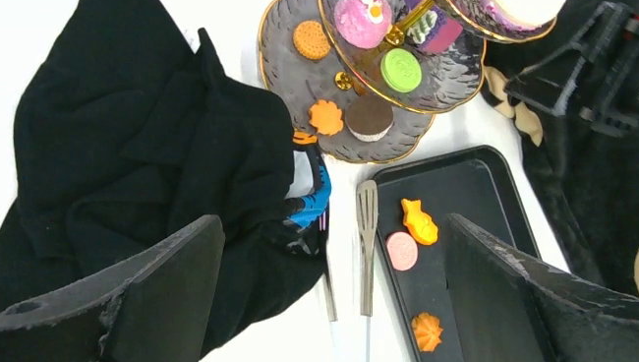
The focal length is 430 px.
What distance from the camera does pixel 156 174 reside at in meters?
0.352

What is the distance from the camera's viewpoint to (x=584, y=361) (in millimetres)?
63

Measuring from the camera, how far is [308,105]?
49.2cm

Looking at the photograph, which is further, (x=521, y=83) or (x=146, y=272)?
(x=521, y=83)

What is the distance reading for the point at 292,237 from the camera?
0.414 metres

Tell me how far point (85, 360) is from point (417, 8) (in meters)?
0.386

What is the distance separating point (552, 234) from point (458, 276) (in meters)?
0.590

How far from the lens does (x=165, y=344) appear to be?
0.326 ft

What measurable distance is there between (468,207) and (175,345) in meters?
0.517

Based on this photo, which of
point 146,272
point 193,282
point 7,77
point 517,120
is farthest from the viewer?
point 517,120

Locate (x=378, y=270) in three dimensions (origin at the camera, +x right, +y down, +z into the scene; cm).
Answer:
(6.9, 10.2, 48.9)

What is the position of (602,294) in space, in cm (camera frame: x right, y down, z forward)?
(5.2, 2.1, 7.6)

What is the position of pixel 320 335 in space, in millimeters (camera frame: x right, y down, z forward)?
(2, 159, 441)

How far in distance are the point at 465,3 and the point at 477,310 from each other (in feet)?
0.849

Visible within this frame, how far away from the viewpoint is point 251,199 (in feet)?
1.112

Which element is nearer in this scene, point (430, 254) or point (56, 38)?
point (56, 38)

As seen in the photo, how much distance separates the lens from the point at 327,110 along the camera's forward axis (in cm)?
48.9

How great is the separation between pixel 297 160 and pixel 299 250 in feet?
0.295

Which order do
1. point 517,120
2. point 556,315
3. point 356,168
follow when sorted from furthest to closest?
point 517,120 → point 356,168 → point 556,315

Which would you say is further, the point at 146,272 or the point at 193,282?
the point at 193,282

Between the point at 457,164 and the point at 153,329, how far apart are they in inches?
21.02

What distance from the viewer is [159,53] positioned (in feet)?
1.382

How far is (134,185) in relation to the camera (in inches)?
13.60
